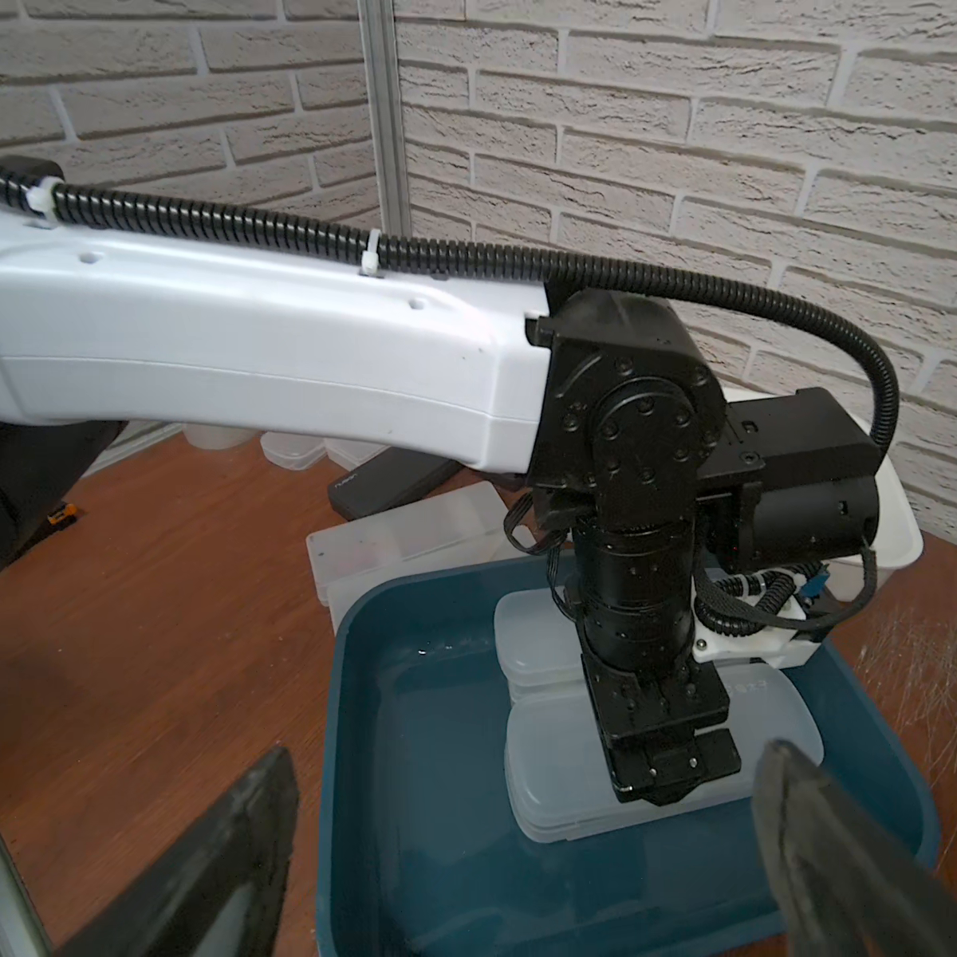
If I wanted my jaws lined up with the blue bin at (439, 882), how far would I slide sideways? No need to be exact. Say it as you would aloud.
Six centimetres to the left.
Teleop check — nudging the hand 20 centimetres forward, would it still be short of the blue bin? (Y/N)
N.
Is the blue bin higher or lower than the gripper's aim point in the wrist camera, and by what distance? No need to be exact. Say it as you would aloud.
Twenty-seven centimetres down.
